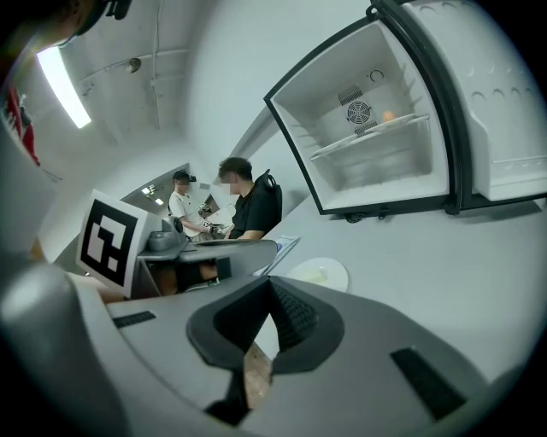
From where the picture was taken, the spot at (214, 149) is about 1.64 meters away.
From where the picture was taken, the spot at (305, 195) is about 1.22 meters away.
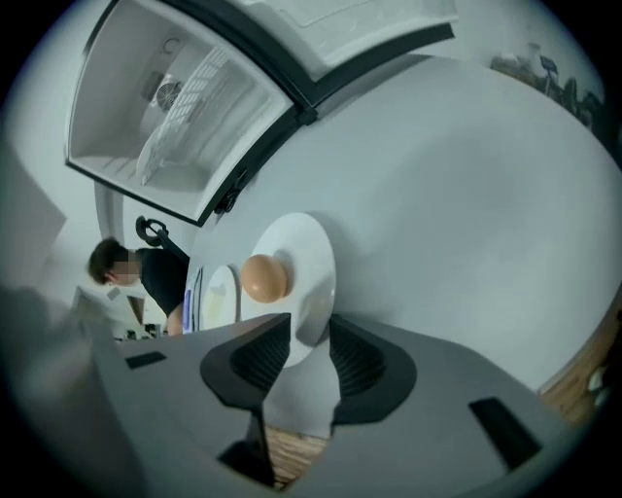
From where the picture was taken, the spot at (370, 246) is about 0.11 meters away.
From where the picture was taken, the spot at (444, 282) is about 0.07 meters away.
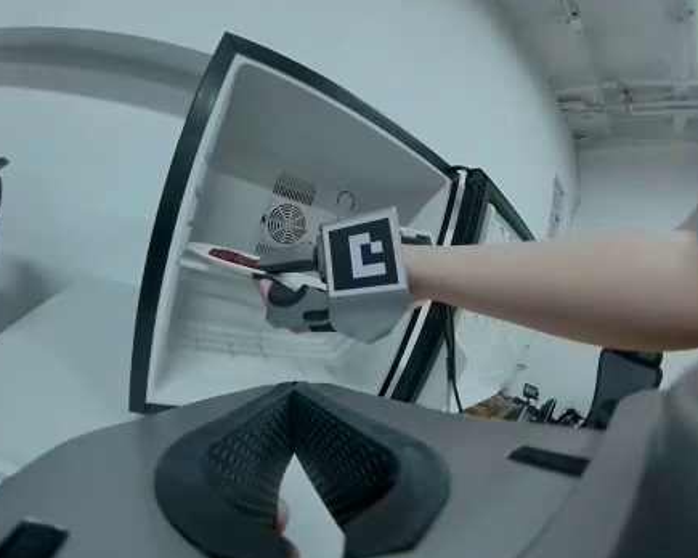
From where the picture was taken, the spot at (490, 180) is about 0.38 meters away.
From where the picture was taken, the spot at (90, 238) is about 0.47 meters away.
